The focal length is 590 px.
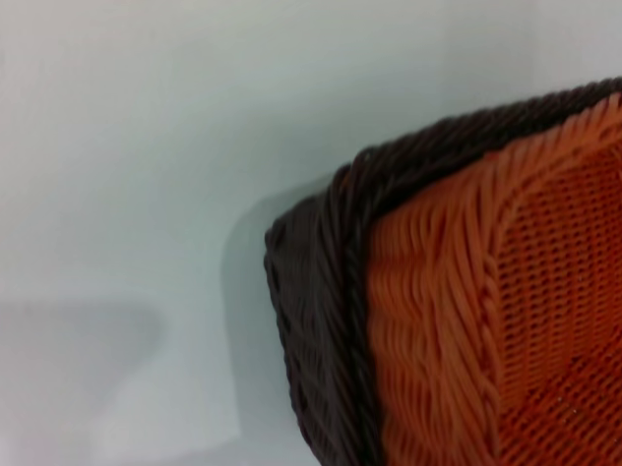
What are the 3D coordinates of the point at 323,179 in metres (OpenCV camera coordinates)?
(0.006, -0.028, 0.307)

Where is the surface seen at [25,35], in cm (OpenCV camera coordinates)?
(-10.6, -7.4, 22.5)

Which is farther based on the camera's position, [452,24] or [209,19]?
[452,24]

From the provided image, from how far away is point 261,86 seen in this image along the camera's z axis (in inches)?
11.02

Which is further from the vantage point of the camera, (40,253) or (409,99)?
(409,99)

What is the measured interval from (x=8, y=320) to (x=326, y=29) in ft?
0.633

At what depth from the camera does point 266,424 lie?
1.033ft

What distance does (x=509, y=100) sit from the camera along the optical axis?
370 millimetres

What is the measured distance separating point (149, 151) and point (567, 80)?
0.284 metres

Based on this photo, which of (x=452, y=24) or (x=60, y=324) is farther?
(x=452, y=24)

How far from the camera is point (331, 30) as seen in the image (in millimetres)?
295

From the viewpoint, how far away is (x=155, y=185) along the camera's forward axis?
261 mm

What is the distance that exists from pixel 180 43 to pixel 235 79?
0.029 m

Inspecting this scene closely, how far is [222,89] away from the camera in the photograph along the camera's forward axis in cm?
27.0

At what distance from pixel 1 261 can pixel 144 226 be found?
0.184 feet

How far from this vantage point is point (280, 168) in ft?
0.961

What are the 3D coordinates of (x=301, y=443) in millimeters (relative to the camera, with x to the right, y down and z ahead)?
(-5, 116, 327)

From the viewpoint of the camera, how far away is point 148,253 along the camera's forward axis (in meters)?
0.264

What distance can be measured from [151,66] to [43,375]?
13.6 centimetres

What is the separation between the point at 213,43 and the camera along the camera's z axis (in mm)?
264

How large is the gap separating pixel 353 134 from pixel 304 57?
48 mm
